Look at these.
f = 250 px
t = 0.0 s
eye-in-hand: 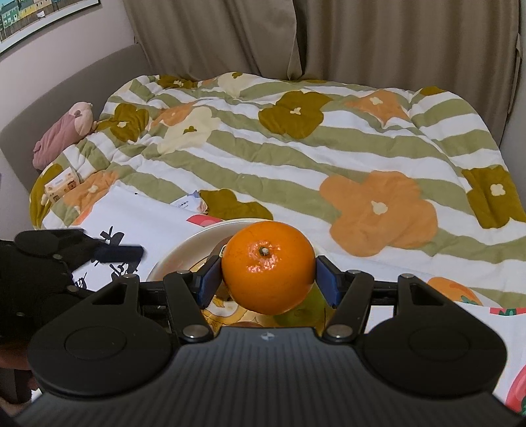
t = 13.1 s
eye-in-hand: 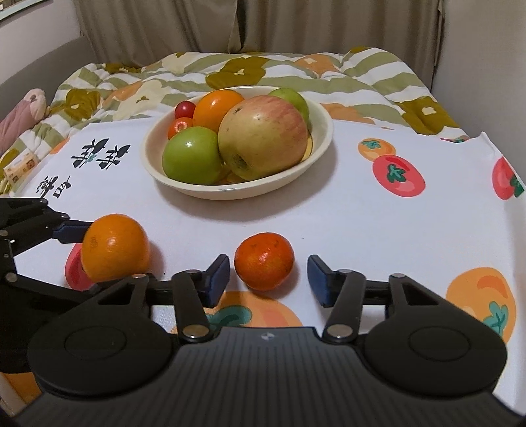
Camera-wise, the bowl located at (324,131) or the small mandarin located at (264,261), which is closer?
The small mandarin
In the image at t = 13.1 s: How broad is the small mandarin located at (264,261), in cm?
3.8 centimeters
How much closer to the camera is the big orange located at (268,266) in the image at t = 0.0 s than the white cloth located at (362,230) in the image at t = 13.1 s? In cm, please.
6.6 centimeters
